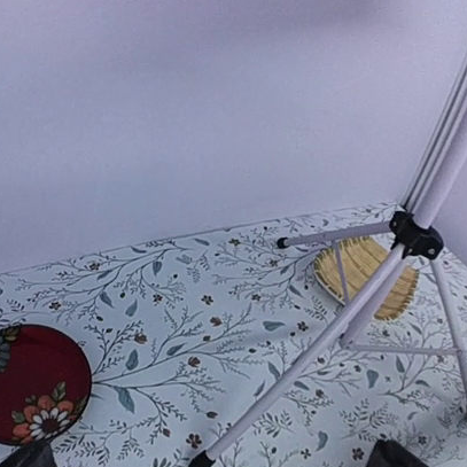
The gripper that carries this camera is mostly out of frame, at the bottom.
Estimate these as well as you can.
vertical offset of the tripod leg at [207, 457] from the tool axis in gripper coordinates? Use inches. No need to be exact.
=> down 9in
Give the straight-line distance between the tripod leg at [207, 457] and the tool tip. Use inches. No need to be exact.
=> 12in
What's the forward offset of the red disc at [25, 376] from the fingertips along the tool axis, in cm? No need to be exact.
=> 25cm
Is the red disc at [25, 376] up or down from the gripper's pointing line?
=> down
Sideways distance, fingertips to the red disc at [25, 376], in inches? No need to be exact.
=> left 8in
